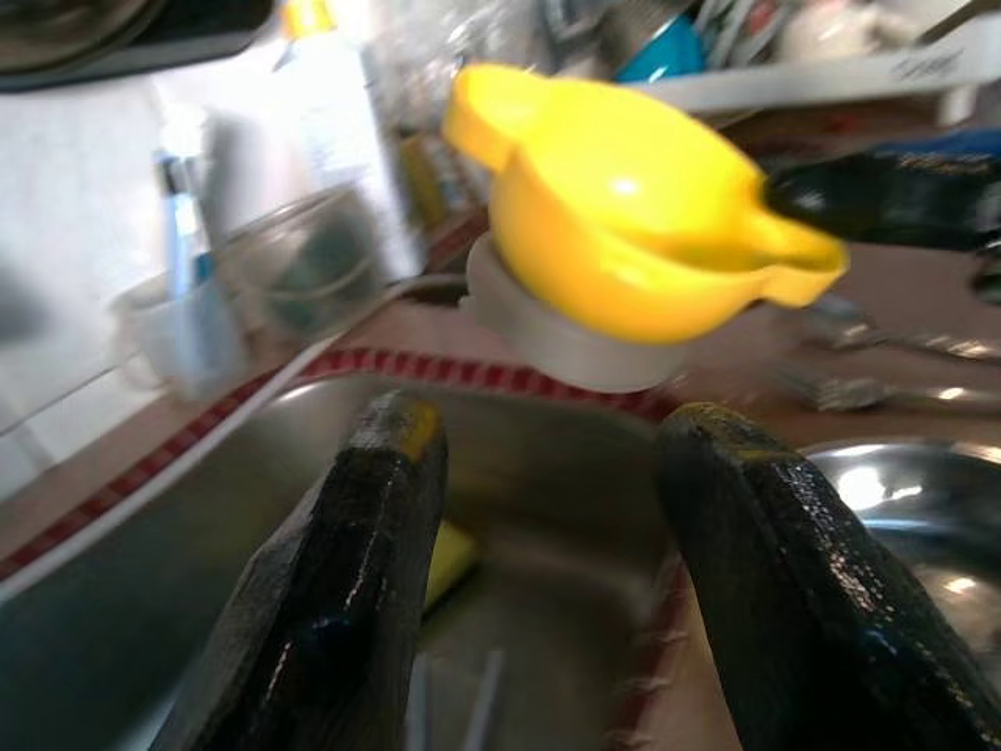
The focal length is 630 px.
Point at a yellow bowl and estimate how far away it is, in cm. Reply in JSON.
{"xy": [624, 212], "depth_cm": 28.7}
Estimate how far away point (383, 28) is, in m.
0.612
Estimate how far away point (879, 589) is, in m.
0.060
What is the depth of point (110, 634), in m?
0.374
